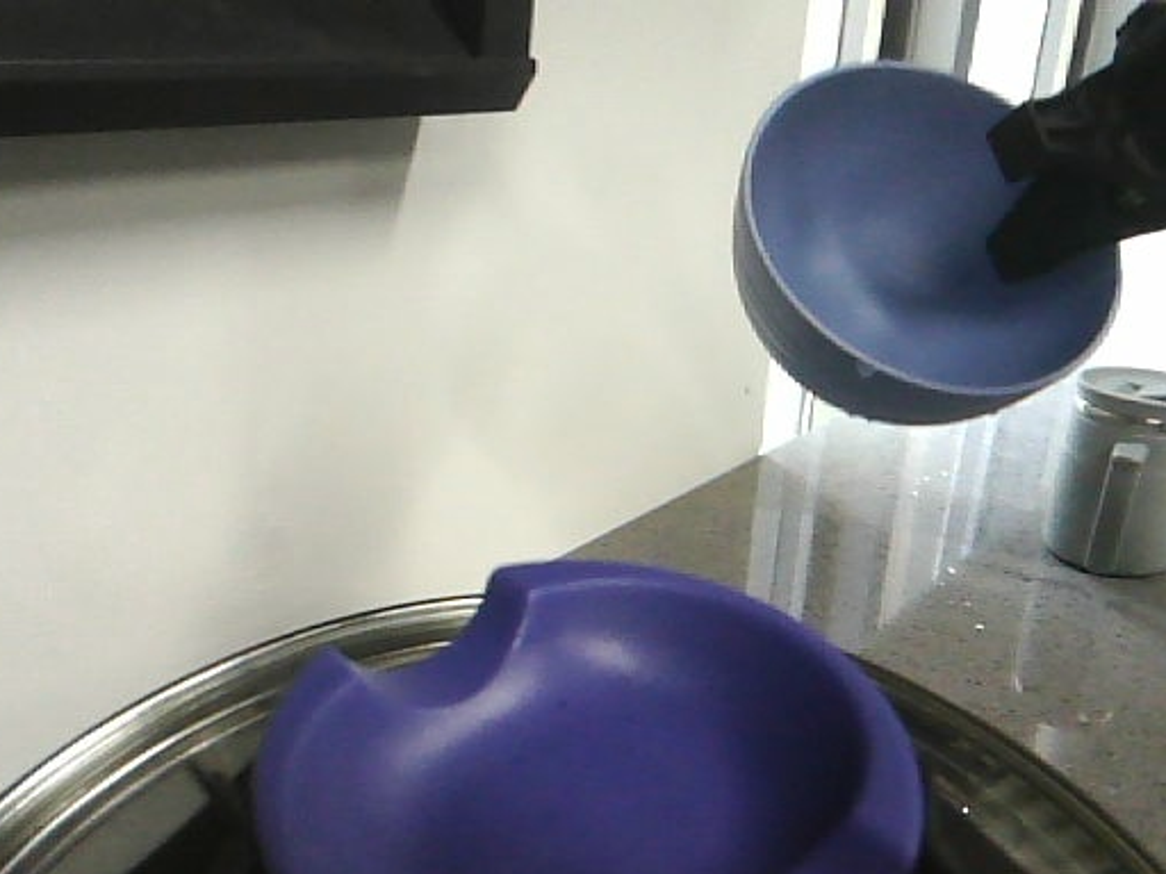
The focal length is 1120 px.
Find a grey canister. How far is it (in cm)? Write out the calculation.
Position in the image: (1139, 426)
Edges: (1105, 573), (1151, 372)
Size in the image = sqrt((1151 - 1105)^2 + (573 - 372)^2) = 206 px
True size: about 14.0 cm
Depth = focal length * true size / size in the image = 1120 * 14.0 / 206 = 76.1 cm
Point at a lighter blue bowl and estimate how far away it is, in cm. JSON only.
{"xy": [871, 194], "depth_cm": 44.4}
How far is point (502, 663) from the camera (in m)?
0.105
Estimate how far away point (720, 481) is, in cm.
87.8
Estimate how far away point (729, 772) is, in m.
0.098
